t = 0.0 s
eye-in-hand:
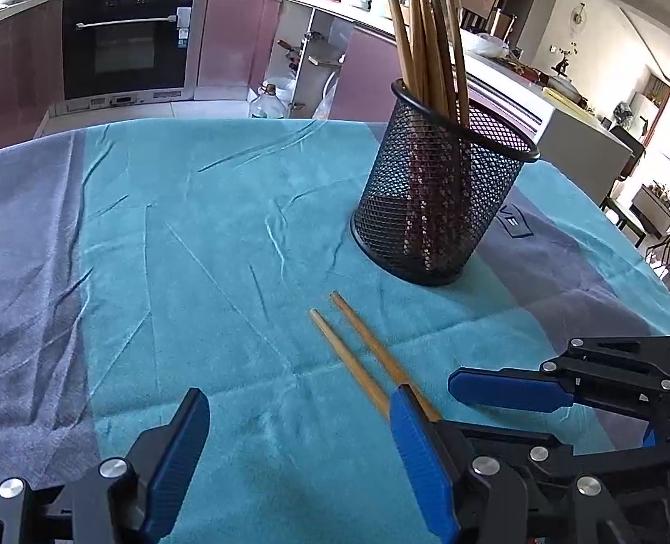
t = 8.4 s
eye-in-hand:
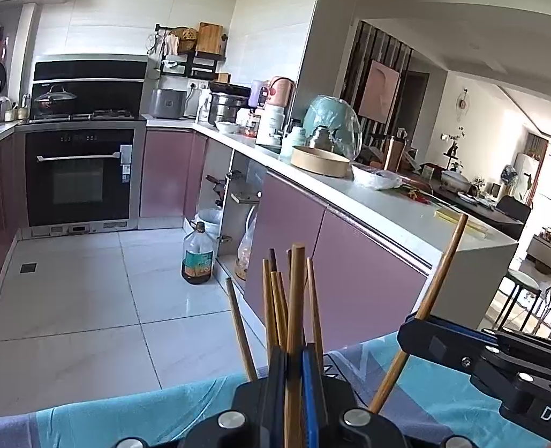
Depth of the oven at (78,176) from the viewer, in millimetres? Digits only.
1857

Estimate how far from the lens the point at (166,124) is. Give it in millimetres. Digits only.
2027

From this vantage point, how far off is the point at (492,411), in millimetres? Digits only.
351

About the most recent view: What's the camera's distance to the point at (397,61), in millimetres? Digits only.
3391

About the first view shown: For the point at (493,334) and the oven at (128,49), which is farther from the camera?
oven at (128,49)

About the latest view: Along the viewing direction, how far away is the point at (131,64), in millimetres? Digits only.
2083

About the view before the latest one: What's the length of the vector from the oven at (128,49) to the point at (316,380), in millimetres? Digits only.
2236

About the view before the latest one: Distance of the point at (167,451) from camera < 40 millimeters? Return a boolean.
false

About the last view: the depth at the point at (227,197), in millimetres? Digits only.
1746

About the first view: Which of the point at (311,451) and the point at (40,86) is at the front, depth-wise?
point at (311,451)

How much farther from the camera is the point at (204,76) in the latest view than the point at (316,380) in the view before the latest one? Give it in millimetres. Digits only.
2324

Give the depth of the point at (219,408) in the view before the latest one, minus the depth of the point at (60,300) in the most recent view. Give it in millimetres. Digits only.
-1239

